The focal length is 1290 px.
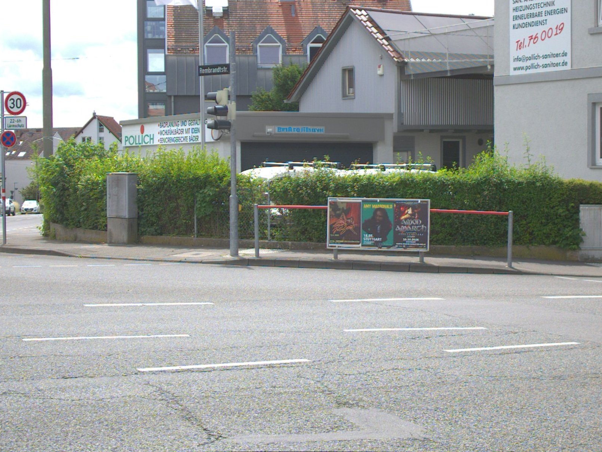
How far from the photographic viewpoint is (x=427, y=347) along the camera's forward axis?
1149 centimetres

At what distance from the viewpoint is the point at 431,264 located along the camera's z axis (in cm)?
2270

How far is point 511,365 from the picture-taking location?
10525 mm

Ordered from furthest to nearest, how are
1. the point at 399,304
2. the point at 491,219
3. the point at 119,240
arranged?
the point at 119,240 → the point at 491,219 → the point at 399,304

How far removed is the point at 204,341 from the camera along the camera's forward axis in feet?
37.2

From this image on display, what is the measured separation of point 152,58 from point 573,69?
121 feet

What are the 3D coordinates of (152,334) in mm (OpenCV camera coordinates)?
(-1370, 996, 11920)

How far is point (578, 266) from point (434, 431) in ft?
52.7

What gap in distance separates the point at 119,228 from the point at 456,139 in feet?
44.2

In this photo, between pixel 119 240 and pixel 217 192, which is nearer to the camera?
pixel 217 192

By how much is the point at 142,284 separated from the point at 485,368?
871 cm

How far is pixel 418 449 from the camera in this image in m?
7.44

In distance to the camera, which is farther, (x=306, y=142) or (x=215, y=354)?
(x=306, y=142)

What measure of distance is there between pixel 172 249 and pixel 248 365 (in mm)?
16193

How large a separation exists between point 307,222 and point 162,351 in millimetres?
15230

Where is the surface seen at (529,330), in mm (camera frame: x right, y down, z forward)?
(2259, 1030, 12766)

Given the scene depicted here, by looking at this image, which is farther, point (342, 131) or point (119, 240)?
point (342, 131)

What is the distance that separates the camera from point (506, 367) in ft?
34.2

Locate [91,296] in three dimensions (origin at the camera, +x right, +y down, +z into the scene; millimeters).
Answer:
(-2576, 858, 15816)

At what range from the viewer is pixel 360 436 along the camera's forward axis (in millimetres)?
7729

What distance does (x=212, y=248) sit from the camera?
26.0m

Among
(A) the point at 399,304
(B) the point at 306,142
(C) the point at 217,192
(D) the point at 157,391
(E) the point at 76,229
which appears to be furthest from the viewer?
(B) the point at 306,142

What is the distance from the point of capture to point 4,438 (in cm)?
729
